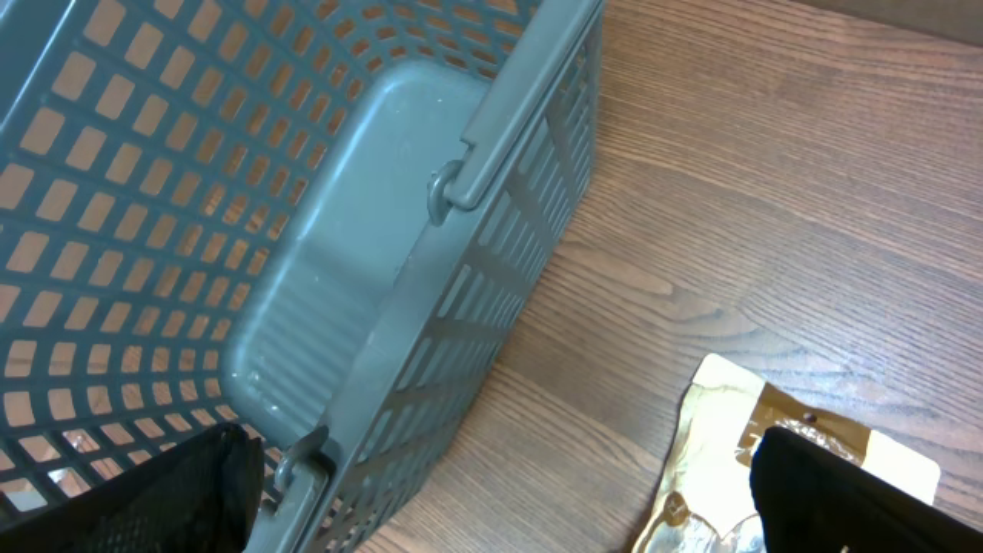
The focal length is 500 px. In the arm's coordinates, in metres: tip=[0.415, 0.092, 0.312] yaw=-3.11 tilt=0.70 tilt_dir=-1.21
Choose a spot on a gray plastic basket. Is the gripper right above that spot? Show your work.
Gray plastic basket: at (295, 177)
Where the gripper would land: (595, 398)
Gap right in the image ≈ -0.252 m
Gap up in the image ≈ 0.188 m
Image right, in the arm's axes = (cos(yaw), sin(yaw)) = (cos(-3.11), sin(-3.11)) = (-1.000, -0.032)
Image up, in the arm's axes = (-sin(yaw), cos(yaw)) = (0.032, -1.000)
Move = gap right × image right + gap up × image up = -0.252 × (-1.000, -0.032) + 0.188 × (0.032, -1.000) = (0.258, -0.180) m
Goal = tip + move = (0.415, 0.092) + (0.258, -0.180) = (0.673, -0.088) m
Distance to move = √(0.258² + (-0.180)²) = 0.315 m
Lined up (within 0.02 m)? 0.315 ≥ 0.02, so no
